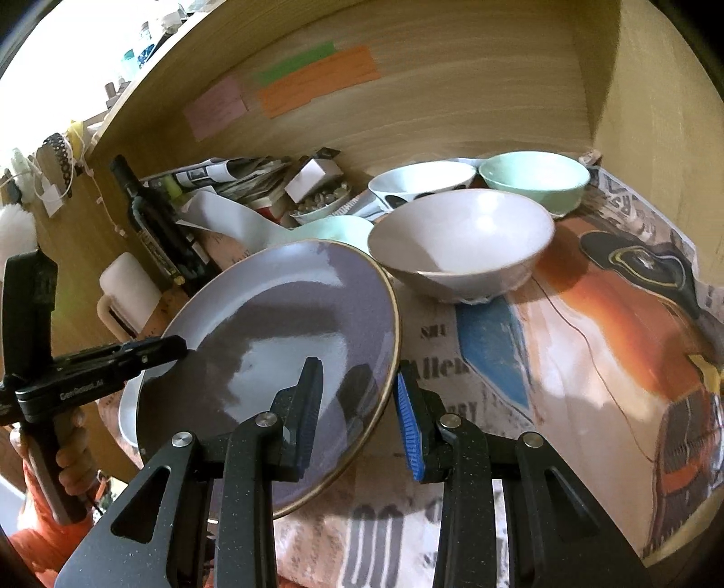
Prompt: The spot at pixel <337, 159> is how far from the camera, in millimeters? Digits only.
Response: 415

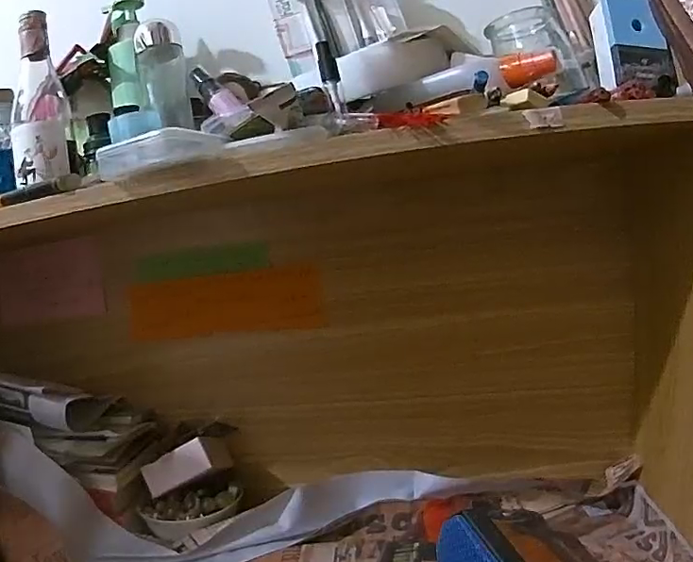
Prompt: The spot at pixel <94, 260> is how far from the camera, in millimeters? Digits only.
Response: 572

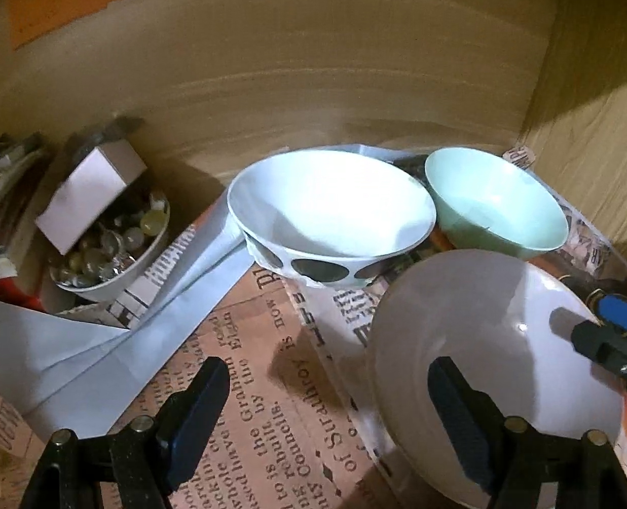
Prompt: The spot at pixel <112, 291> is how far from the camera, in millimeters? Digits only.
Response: 168

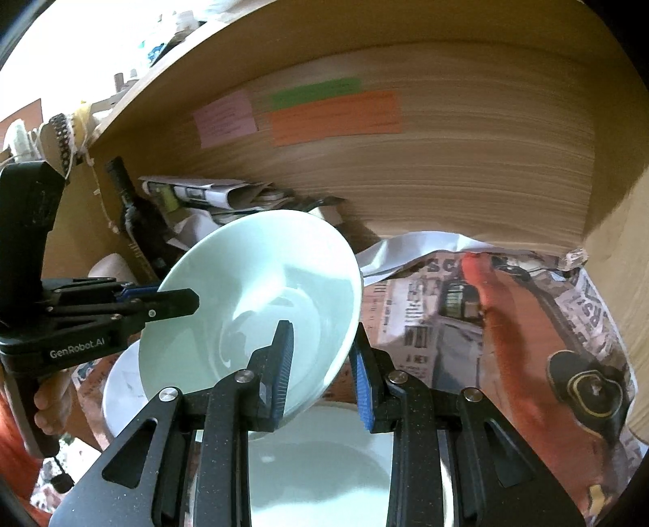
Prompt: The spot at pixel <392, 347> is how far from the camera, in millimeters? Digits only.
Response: 253

